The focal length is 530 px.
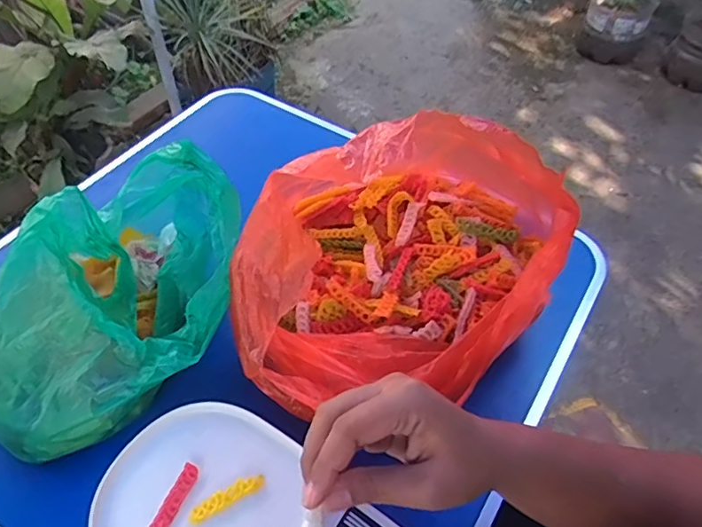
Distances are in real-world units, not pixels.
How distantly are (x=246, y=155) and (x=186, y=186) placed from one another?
300 millimetres

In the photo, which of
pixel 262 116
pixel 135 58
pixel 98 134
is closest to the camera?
pixel 262 116

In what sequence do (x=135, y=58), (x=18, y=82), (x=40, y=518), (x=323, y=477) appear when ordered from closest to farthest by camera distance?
(x=323, y=477), (x=40, y=518), (x=18, y=82), (x=135, y=58)

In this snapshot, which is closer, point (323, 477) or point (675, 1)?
point (323, 477)

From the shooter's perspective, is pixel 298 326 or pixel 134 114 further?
pixel 134 114

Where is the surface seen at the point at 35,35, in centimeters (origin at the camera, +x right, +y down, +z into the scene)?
(-80.5, -58.0, 131.1)

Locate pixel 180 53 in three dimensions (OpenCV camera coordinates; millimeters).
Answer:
(-481, -590, 1462)

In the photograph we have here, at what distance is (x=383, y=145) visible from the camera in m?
0.390

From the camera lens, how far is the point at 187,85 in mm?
1533

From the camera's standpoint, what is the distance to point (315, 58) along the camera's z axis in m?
2.123

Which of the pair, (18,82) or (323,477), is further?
(18,82)

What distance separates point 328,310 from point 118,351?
0.612 feet

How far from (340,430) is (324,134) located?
0.548 meters

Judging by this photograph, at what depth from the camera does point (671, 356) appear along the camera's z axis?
1276 millimetres

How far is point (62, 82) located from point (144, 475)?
1390 mm

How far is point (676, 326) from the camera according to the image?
1330 mm

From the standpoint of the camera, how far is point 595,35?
6.509 ft

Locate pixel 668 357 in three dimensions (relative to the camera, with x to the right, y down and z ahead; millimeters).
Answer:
(747, 222, 1273)

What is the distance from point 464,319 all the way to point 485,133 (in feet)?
0.541

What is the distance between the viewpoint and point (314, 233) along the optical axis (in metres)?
0.556

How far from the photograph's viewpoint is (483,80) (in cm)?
204.6

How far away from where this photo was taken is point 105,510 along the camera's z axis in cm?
37.9

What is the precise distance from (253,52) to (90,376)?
1.394 meters
